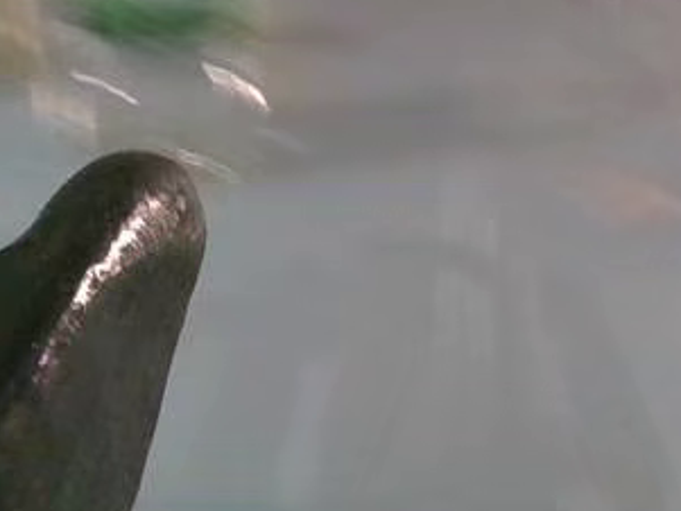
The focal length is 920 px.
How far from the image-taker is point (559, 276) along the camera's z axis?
28.4 centimetres

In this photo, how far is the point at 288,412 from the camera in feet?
0.719

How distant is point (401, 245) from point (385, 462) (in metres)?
0.098

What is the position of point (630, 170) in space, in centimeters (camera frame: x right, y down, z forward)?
(11.8, -3.5, 36.7)

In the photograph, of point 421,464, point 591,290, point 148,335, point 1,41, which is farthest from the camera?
point 1,41

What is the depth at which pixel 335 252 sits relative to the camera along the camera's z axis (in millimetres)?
286

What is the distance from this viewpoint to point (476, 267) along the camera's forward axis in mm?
284

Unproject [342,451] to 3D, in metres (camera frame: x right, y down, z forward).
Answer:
(0.001, 0.043, 0.209)

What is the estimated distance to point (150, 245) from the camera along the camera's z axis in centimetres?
8.9

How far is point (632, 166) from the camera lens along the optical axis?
372mm

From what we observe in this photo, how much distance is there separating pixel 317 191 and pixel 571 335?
0.106m

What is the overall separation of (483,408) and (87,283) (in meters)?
0.163

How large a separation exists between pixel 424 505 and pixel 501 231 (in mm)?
131

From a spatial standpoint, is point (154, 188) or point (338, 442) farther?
point (338, 442)

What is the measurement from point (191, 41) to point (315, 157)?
0.069m

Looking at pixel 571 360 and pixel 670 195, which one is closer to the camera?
pixel 571 360

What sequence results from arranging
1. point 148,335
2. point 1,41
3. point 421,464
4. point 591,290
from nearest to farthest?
point 148,335
point 421,464
point 591,290
point 1,41

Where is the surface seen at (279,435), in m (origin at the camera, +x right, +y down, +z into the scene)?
(-0.013, 0.040, 0.212)

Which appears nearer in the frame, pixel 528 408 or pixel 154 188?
pixel 154 188

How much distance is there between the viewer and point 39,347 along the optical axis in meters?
0.068

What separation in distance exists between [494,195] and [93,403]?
0.268m

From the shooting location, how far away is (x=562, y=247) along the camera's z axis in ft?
0.988

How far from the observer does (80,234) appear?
0.266ft
